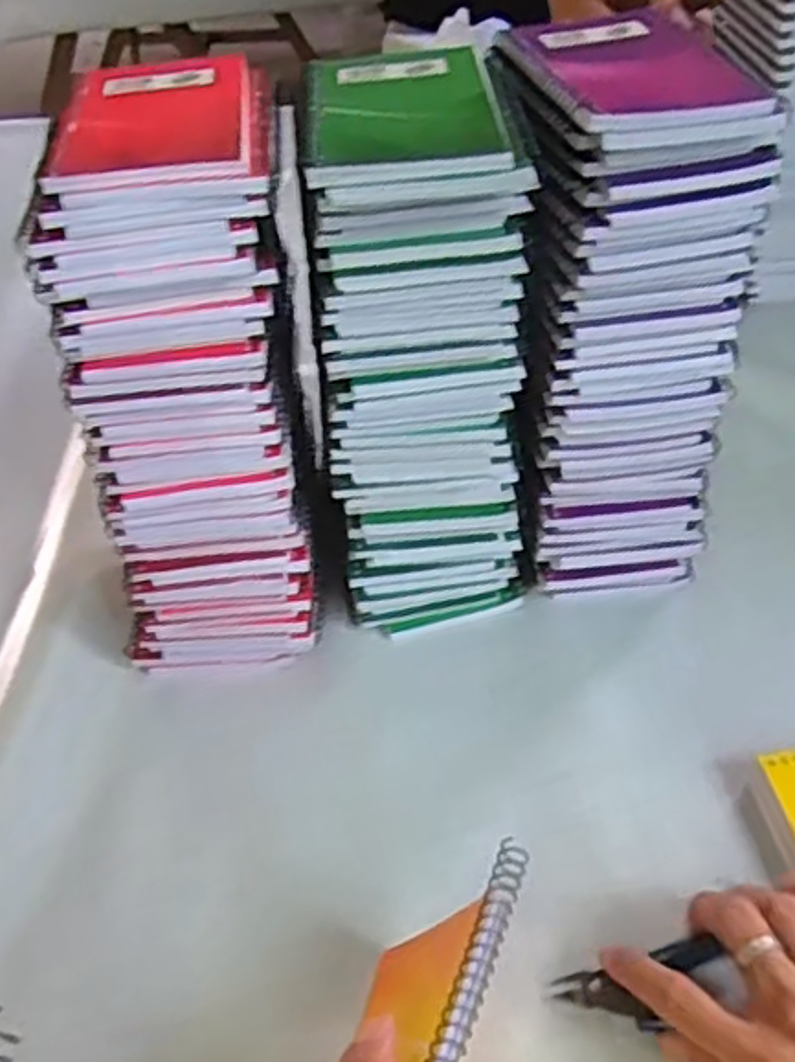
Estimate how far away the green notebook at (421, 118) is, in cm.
43.6
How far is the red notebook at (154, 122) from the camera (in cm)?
44.1
